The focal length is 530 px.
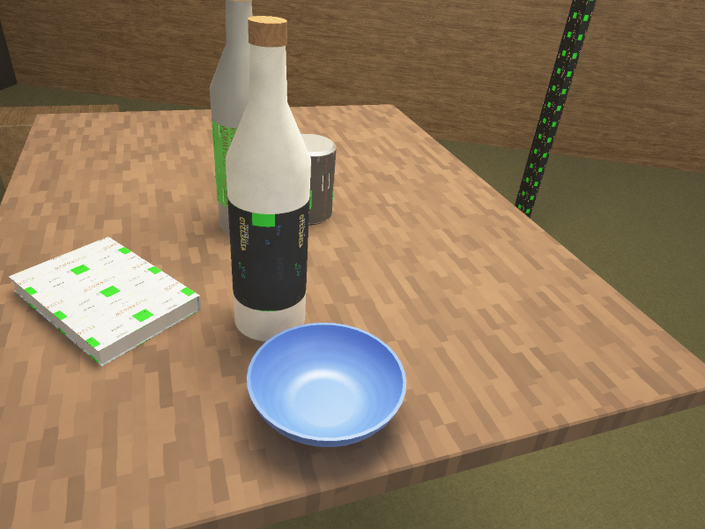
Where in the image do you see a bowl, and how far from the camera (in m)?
[326, 383], 0.500 m

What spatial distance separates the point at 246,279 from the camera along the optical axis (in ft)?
1.670

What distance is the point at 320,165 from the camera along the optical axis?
701 millimetres

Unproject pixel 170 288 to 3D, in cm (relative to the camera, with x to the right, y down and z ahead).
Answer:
(-19.8, 2.6, 57.5)

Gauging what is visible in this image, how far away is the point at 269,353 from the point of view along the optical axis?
1.612 feet

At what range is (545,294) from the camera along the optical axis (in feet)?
2.159

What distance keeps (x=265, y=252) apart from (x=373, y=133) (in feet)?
2.158

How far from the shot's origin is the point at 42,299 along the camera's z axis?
1.783ft

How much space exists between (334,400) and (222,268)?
0.248 m

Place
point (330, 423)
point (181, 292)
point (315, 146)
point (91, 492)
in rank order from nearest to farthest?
point (91, 492)
point (330, 423)
point (181, 292)
point (315, 146)

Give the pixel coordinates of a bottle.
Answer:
[268, 195]

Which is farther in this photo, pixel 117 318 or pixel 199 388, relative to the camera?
pixel 117 318

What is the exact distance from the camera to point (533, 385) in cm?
52.6

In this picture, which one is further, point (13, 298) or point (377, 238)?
point (377, 238)

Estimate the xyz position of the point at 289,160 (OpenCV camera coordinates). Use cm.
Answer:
(-5.4, -8.8, 44.9)

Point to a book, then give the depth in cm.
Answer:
[106,298], 55.3 cm

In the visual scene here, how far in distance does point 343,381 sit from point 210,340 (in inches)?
5.74

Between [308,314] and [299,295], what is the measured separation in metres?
0.058

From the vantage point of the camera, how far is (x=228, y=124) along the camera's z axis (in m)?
0.629

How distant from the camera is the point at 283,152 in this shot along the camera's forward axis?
44.5 cm
